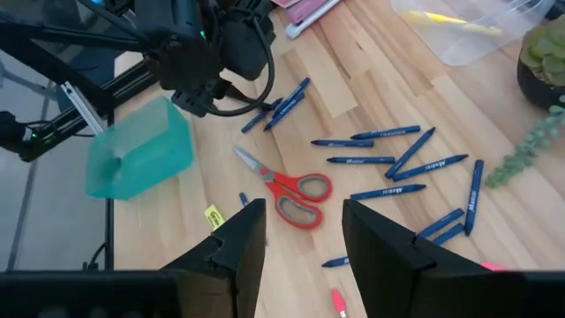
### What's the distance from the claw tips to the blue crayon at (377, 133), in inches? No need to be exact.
12

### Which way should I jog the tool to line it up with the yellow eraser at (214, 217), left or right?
left

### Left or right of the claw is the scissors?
right

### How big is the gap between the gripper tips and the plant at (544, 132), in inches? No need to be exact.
13

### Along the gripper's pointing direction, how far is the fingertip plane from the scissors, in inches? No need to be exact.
10

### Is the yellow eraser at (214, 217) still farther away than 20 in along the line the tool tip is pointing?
No.

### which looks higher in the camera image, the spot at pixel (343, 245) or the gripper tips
The gripper tips.

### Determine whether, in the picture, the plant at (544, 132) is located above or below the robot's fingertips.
Above.

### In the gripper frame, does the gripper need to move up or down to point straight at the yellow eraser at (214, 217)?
down

